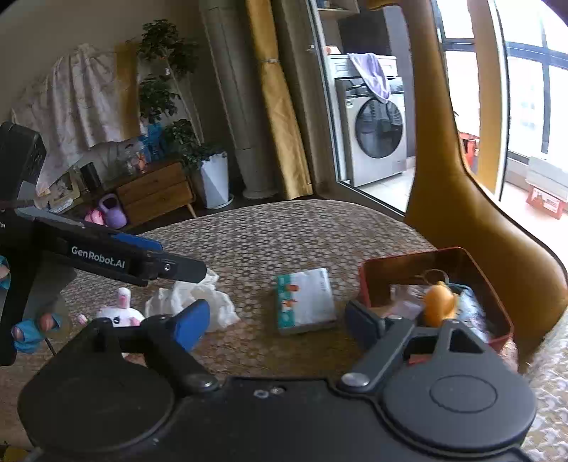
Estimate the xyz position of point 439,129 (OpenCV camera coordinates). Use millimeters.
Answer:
(449, -316, 594)

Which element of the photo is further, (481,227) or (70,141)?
(70,141)

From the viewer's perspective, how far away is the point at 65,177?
1.563 metres

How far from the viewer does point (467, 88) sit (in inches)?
65.73

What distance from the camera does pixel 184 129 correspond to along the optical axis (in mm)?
1686

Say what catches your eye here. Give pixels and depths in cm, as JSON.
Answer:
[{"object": "plush bunny", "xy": [118, 313], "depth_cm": 35.3}]

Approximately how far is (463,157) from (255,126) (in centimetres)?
137.1

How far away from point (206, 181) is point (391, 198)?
131.2 centimetres

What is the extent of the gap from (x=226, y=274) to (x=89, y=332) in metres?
0.447

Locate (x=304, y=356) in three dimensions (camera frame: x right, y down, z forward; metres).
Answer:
(0.033, 0.154, 0.331)

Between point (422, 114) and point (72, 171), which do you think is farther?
point (72, 171)

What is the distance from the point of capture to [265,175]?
6.118 ft

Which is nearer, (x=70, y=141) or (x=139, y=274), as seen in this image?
(x=139, y=274)

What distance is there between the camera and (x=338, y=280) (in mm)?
442

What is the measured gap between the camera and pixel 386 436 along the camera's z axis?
3.8cm

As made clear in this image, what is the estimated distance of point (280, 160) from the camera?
1648mm

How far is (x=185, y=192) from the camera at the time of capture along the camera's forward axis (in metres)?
1.767

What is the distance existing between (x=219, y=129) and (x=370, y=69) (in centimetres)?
118.4
